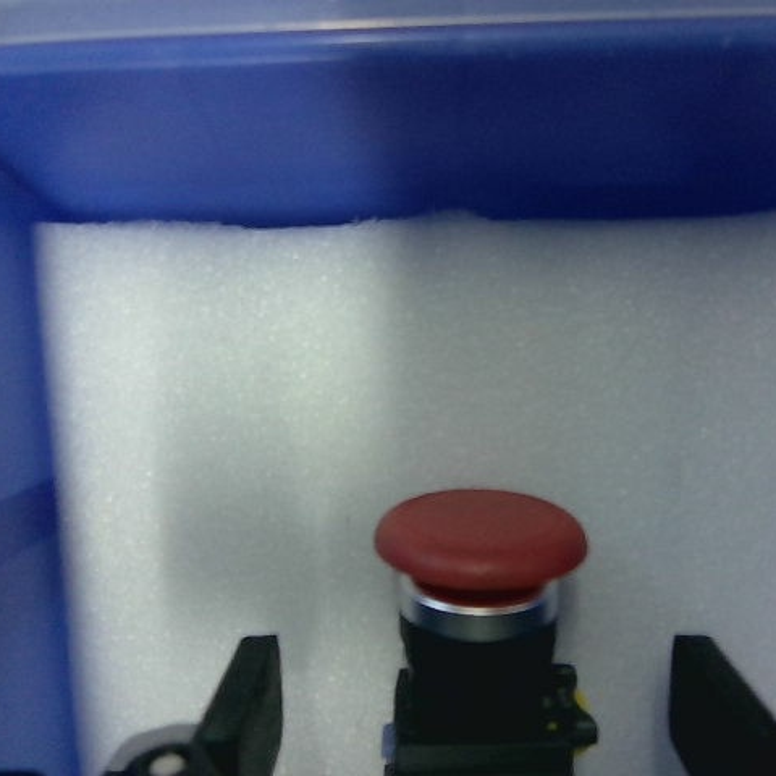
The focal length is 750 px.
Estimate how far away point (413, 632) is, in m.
0.134
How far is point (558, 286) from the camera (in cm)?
15.3
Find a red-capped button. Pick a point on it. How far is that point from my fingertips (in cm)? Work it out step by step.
Where the fingertips would meet: at (484, 660), depth: about 16.0 cm
Red-capped button: at (474, 545), depth: about 12.8 cm
Forward = object depth - fingertip depth = 12.8 - 16.0 = -3.2 cm
Right of the fingertips: about -0.4 cm
Down from the fingertips: about -3.1 cm
Total distance = sqrt(forward^2 + right^2 + down^2) = sqrt((-3.2)^2 + (-0.4)^2 + (-3.1)^2) = 4.5 cm
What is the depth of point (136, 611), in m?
0.160
